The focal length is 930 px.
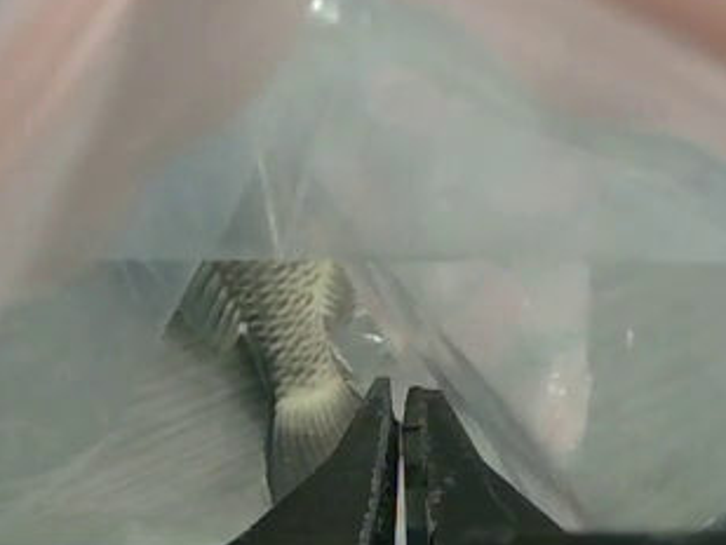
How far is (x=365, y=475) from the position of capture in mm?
108

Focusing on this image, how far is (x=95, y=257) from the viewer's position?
0.866ft

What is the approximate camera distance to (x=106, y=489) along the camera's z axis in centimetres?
25.0

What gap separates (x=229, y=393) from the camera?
0.270 metres

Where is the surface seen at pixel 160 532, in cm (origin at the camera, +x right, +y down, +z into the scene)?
(-5.6, 7.2, 25.8)

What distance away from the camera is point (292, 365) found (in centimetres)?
26.8

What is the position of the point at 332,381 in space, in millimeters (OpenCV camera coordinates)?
(-9, 32, 272)

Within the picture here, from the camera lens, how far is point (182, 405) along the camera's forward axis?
0.860 feet

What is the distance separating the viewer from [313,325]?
272 millimetres

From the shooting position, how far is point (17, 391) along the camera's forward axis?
0.801ft

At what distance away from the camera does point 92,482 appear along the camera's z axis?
9.79 inches
